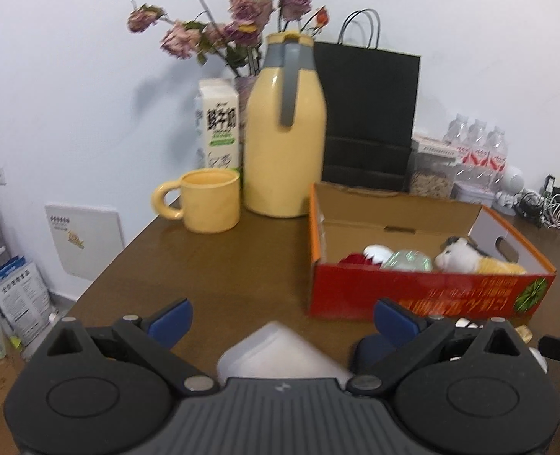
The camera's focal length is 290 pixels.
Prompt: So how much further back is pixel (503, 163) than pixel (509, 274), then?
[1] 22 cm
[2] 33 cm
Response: [2] 33 cm

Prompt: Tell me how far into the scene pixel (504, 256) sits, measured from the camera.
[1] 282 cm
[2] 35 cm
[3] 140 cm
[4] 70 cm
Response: [2] 35 cm

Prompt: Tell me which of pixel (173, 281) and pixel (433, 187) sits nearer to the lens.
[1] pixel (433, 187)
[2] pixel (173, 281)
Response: [2] pixel (173, 281)

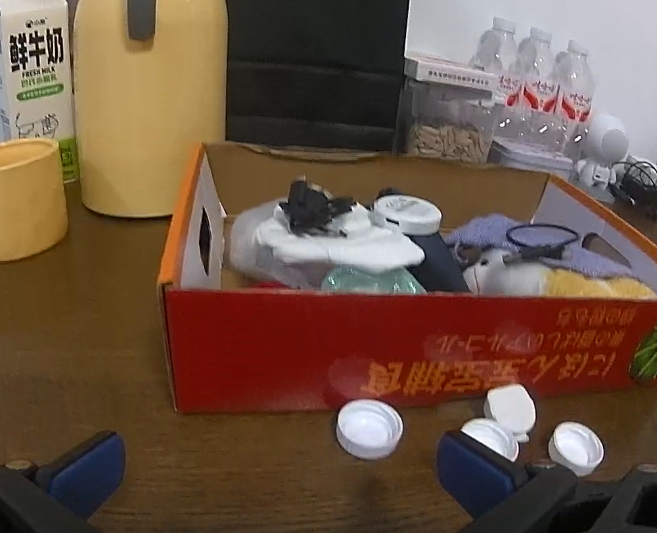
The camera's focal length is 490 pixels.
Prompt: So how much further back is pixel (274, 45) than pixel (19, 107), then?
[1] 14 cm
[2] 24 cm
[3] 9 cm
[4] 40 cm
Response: [3] 9 cm

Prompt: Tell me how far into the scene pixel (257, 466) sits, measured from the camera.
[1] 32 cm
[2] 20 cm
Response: [2] 20 cm

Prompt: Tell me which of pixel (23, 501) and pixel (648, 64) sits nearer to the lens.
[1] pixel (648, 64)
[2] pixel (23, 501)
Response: [2] pixel (23, 501)

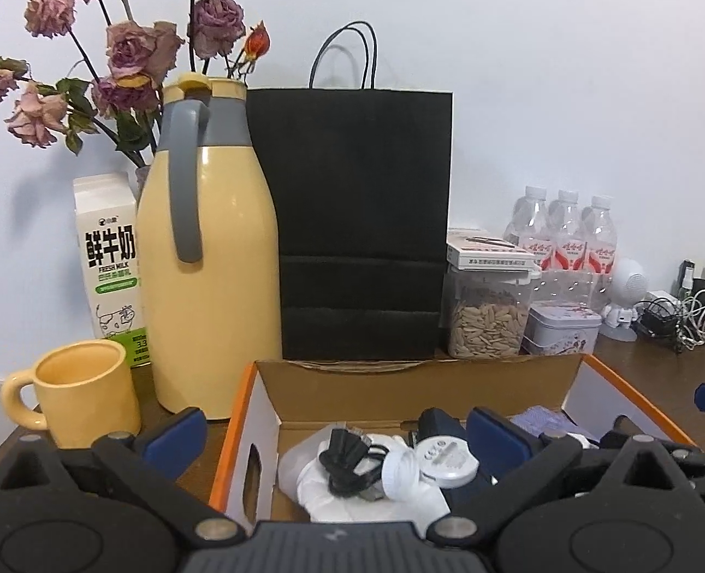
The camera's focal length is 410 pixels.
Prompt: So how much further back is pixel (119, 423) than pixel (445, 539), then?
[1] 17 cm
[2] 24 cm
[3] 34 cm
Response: [2] 24 cm

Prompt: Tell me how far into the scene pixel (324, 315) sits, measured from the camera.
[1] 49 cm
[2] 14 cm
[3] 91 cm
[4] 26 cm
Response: [1] 49 cm

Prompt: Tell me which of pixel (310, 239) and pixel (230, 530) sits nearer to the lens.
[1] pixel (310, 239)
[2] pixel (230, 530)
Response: [2] pixel (230, 530)

